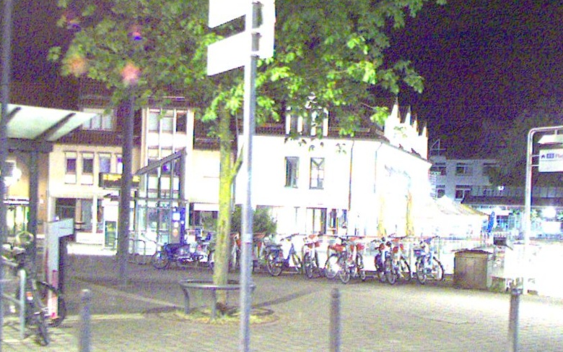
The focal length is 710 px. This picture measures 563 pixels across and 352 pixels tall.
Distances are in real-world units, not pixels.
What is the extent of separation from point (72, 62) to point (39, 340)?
4.27m

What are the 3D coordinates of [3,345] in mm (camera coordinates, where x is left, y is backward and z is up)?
(2922, -7087, -1694)

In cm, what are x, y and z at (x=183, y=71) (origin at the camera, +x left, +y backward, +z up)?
(148, -1066, 149)

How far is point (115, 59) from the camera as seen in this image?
9.49 meters

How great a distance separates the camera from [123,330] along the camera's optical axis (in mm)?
8253

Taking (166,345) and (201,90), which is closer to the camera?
(166,345)

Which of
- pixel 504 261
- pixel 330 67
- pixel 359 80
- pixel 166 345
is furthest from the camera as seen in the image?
pixel 504 261

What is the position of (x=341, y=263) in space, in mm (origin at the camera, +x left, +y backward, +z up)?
(-1420, -17726, -2084)

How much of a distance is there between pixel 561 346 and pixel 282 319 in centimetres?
353

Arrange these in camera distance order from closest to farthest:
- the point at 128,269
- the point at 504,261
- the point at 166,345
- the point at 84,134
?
the point at 166,345 < the point at 504,261 < the point at 128,269 < the point at 84,134

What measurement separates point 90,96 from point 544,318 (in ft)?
129

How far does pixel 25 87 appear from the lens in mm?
48821

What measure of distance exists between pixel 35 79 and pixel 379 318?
44.0 metres

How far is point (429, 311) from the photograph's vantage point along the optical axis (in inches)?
464

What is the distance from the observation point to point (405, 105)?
56.3 metres

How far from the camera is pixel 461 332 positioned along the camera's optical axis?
32.1ft

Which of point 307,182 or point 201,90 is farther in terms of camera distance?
point 307,182

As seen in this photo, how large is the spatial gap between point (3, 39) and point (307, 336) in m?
4.94

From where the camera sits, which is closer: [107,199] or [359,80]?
[359,80]

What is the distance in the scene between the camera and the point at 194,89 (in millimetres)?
11647

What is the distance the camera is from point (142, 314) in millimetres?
9802

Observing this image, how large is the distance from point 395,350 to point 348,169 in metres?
40.5

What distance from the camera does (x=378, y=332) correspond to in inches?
369
